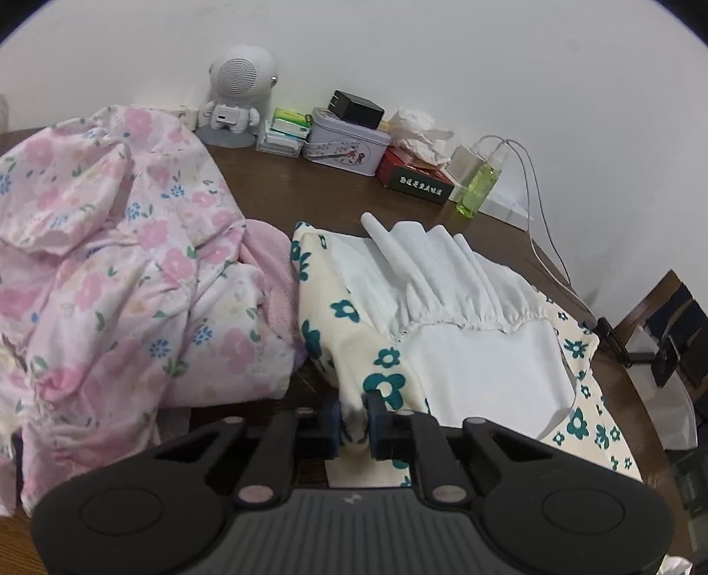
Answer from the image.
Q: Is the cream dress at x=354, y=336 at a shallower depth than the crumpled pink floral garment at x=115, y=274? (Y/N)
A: N
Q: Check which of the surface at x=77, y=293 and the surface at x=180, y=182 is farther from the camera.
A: The surface at x=180, y=182 is the more distant one.
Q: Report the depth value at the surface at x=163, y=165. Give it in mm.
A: Looks like 158 millimeters.
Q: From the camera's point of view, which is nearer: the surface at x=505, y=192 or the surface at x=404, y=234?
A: The surface at x=404, y=234, it seems.
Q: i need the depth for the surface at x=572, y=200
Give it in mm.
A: The camera is 580 millimeters from the surface at x=572, y=200.
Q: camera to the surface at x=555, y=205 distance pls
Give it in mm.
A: 583 millimeters from the camera.
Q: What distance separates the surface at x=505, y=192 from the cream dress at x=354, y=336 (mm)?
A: About 536 millimeters.
